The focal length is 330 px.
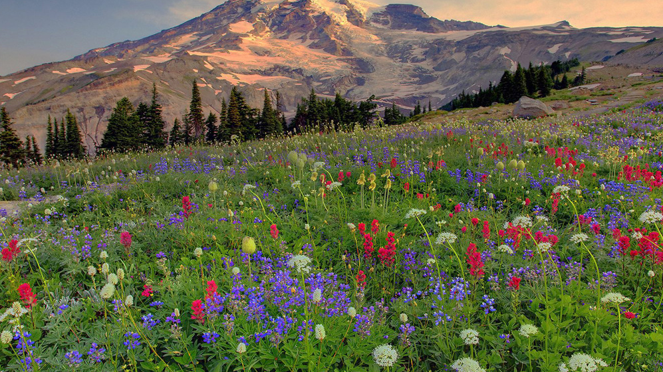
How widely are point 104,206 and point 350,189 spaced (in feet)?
18.0

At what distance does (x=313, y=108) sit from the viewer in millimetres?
54504

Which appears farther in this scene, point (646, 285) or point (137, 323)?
point (646, 285)

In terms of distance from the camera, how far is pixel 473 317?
3.64 m

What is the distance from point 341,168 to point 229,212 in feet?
14.7

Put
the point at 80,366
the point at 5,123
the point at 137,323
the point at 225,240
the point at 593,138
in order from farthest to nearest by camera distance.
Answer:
the point at 5,123
the point at 593,138
the point at 225,240
the point at 137,323
the point at 80,366

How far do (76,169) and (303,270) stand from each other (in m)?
10.5

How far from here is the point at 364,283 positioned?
4.07 meters

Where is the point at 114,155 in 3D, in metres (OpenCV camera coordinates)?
(-10.77, -1.53, 15.37)

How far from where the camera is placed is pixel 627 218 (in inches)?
217

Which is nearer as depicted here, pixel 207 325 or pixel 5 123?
pixel 207 325

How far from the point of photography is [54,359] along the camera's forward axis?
2587 millimetres

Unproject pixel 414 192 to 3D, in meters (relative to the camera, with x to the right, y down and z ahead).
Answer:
(1.76, 0.12, 7.27)

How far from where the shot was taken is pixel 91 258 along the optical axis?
4.29 m

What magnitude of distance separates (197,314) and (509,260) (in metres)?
3.78

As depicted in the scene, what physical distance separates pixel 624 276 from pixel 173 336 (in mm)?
4892

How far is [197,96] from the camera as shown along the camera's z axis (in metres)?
51.0

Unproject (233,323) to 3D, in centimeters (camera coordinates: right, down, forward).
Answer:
(-85, 118, 283)

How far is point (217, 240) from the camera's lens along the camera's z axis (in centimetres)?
471

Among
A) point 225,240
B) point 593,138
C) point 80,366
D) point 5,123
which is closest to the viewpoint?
point 80,366

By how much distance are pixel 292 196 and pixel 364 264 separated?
2.79 meters

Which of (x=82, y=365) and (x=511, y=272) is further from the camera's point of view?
(x=511, y=272)

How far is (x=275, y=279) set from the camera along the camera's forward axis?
3.55 m
